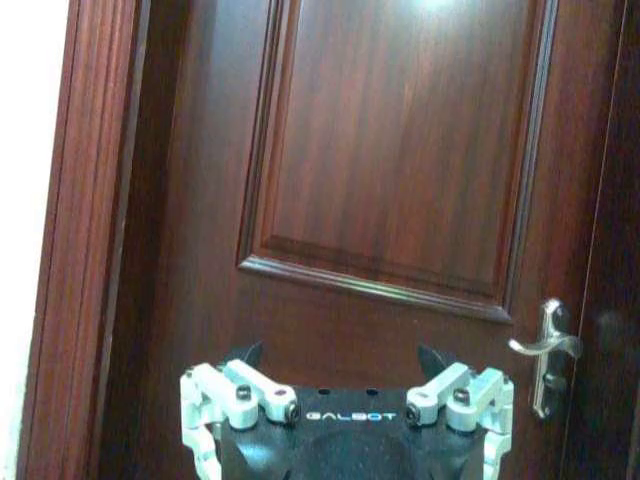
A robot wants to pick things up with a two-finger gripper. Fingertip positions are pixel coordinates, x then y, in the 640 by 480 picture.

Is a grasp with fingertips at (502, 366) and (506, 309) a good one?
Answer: No

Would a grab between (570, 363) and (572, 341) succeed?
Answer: No

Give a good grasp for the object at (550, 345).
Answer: [[539, 326], [545, 354]]

